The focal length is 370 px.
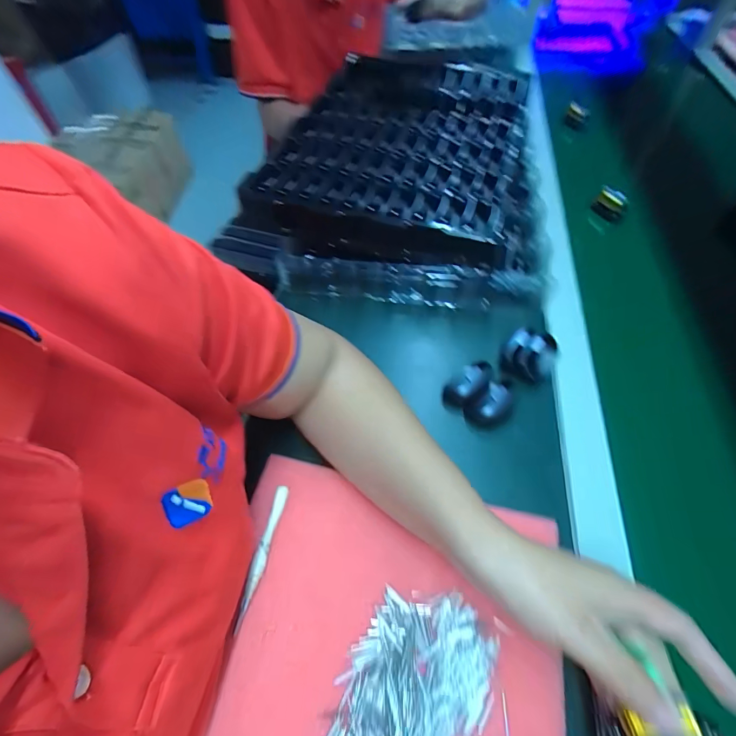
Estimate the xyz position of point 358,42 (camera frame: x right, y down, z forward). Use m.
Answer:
(-0.026, -0.894, 1.012)

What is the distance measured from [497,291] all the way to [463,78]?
0.462 m

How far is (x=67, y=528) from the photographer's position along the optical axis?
0.474ft

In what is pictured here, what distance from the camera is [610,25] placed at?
1159 mm

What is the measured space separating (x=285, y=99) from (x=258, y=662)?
39.21 inches

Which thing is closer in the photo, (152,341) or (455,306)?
(152,341)

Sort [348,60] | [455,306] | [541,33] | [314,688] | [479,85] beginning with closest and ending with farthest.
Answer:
[314,688] < [455,306] < [479,85] < [348,60] < [541,33]

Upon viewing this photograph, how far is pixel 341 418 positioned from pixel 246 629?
0.171m

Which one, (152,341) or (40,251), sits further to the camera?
(152,341)

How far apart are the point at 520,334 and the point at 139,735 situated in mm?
417

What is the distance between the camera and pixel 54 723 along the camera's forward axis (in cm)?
15.5

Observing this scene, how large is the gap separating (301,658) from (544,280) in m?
0.432

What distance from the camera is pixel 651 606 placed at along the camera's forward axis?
0.710ft

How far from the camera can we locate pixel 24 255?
13.7 centimetres

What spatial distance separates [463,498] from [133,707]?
8.41 inches

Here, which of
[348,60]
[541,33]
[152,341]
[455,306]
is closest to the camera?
[152,341]

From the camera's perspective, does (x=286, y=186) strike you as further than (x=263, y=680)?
Yes

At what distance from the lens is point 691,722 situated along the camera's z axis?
19.3 centimetres

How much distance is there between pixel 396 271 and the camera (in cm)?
43.6

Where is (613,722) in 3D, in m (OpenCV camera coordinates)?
(0.143, 0.207, 0.215)

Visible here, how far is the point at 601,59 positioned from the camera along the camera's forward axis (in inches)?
42.92

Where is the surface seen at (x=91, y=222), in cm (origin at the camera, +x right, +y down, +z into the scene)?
(-11.8, -6.2, 15.7)

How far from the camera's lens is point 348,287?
0.465m
